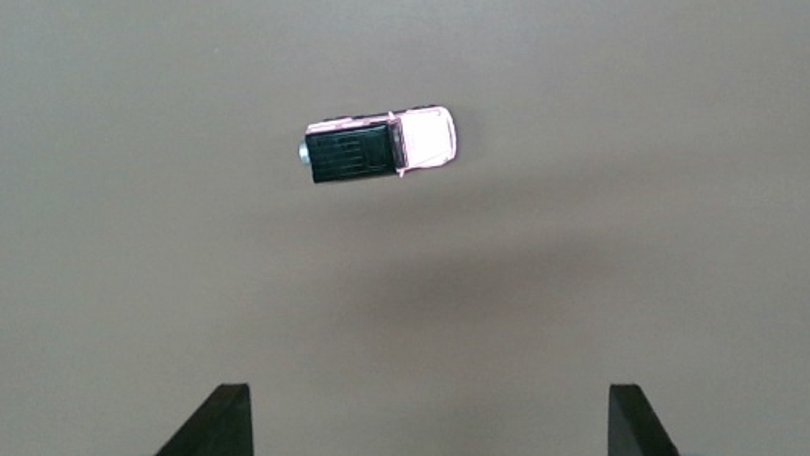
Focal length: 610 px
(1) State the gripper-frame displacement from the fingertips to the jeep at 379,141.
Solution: That's 0.06 meters to the left, 0.05 meters up and 0.35 meters forward.
